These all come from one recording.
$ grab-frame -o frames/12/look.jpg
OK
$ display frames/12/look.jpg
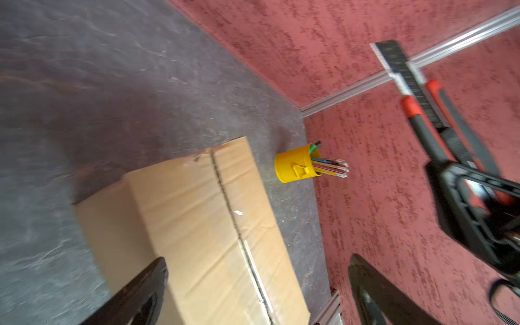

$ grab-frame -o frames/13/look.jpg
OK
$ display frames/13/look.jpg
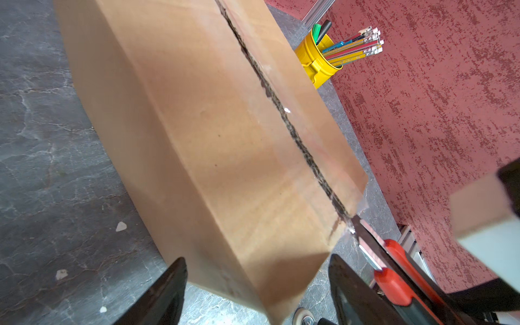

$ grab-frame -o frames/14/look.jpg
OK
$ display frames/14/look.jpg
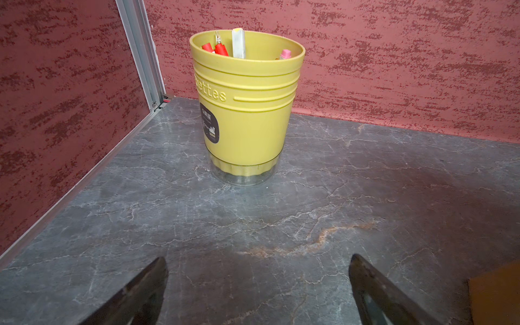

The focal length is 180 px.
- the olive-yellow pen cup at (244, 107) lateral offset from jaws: Left by 1 cm
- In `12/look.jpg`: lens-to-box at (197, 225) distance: 14 cm
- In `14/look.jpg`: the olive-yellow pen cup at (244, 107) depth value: 17 cm
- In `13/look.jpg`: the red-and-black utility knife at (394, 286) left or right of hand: Right
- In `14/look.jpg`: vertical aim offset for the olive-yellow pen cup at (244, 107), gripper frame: Up by 5 cm
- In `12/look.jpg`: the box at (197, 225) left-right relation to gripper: Left
